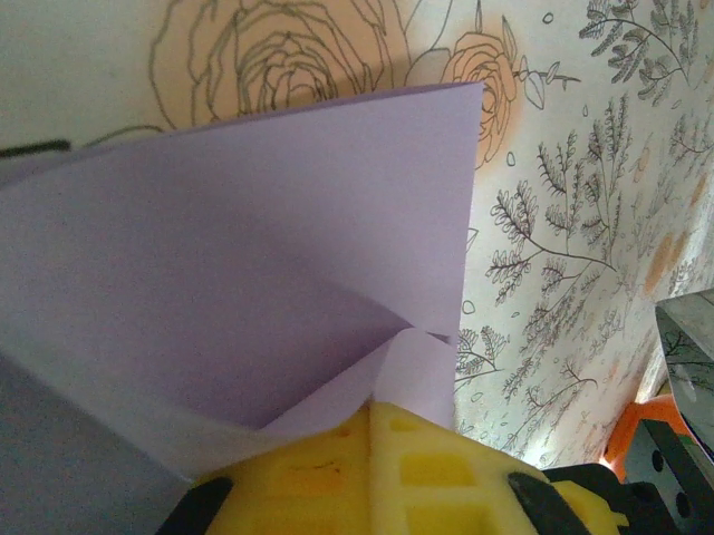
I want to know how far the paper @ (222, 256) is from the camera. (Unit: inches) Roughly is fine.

Depth: 2 in.

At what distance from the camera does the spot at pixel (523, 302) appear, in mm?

That's 132 mm.

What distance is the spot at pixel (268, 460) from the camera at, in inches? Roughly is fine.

Close to 3 in.

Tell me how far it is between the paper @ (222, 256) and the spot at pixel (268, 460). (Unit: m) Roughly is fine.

Roughly 0.03 m.

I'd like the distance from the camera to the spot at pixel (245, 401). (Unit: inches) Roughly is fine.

Roughly 3 in from the viewpoint.

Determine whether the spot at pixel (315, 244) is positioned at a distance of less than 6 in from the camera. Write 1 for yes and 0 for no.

1

